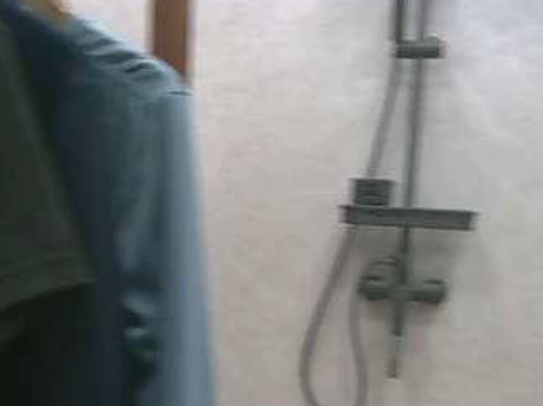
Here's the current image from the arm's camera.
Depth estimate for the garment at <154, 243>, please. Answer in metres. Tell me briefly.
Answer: The distance between the lens and the garment at <154, 243> is 0.497m.
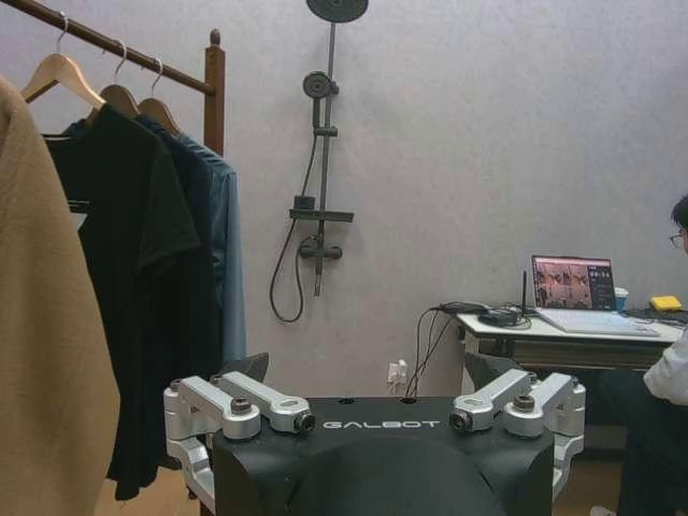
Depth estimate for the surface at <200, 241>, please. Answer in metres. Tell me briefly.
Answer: The distance between the lens and the surface at <200, 241> is 0.751m.
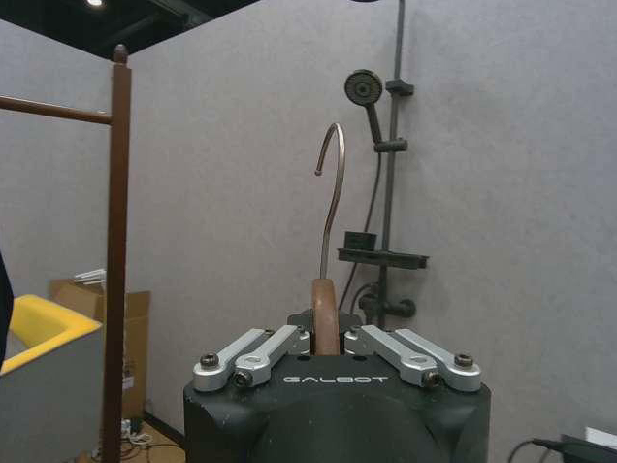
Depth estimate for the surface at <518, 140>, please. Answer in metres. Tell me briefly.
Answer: The distance between the lens and the surface at <518, 140> is 1.076m.
